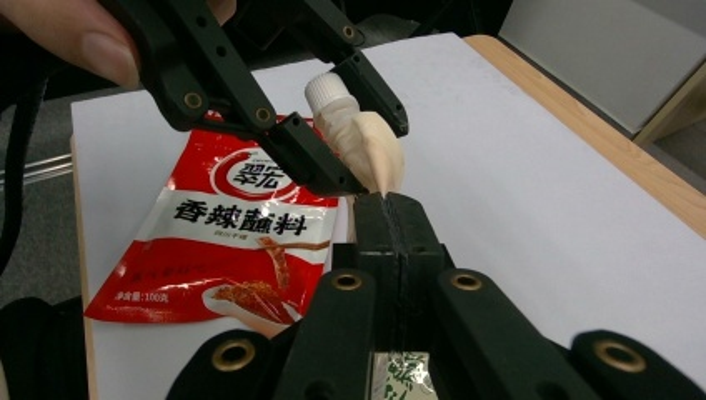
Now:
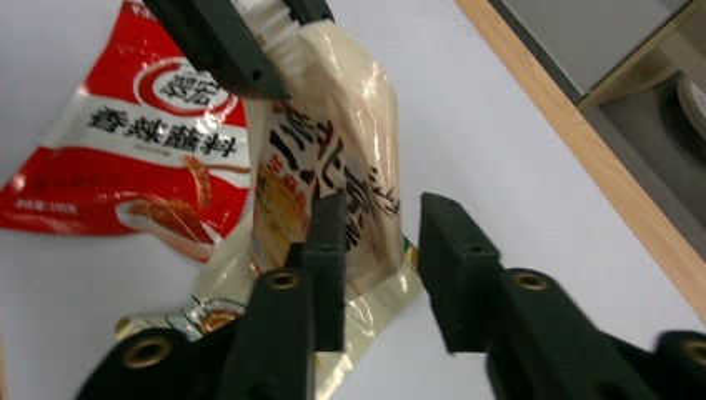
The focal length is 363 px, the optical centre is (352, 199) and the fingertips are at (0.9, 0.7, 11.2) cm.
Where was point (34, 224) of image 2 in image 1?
[131, 315]
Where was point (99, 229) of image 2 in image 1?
[188, 315]
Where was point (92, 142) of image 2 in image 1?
[178, 232]
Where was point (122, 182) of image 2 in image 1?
[207, 268]
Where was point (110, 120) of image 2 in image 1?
[192, 211]
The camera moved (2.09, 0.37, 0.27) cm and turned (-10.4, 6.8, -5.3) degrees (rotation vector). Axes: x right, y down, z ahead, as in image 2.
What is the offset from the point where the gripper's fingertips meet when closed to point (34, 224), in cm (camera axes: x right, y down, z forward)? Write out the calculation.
Match in image 1: (131, 315)
Lens distortion: small
Without the rotation = (131, 315) rotated by (10.4, -6.8, 5.3) degrees = (69, 229)
Disparity in x = 69 - 34 = 35 px
Pixels from centre = 69 - 352 = -283 px
Depth = (focal length * move right - pixels from centre * move ahead) / disparity = (363 * 2.09 - (-283) * 0.27) / 35 = (758.67 - (-76.41)) / 35 = 835.08 / 35 = 23.9 cm
Right of the camera ~ -21.2 cm
Down from the camera ~ 1.6 cm
From the fingertips = (right, down, depth) - fingertips = (-21.2, 1.6, 23.9) - (0.9, 0.7, 11.2) = (-22.1, 0.9, 12.7) cm
If I closed now, would that point be between the fingertips? no
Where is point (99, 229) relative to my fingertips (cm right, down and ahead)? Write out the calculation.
Match in image 1: (188, 315)
Lens distortion: small
Without the rotation = (188, 315) rotated by (10.4, -6.8, 5.3) degrees = (133, 233)
Disparity in x = 133 - 99 = 34 px
Pixels from centre = 133 - 352 = -219 px
Depth = (focal length * move right - pixels from centre * move ahead) / disparity = (363 * 2.09 - (-219) * 0.27) / 34 = (758.67 - (-59.13)) / 34 = 817.8 / 34 = 24.1 cm
Right of the camera ~ -17.0 cm
Down from the camera ~ 2.0 cm
From the fingertips = (right, down, depth) - fingertips = (-17.0, 2.0, 24.1) - (0.9, 0.7, 11.2) = (-17.9, 1.3, 12.9) cm
If I closed now, would that point be between the fingertips? no
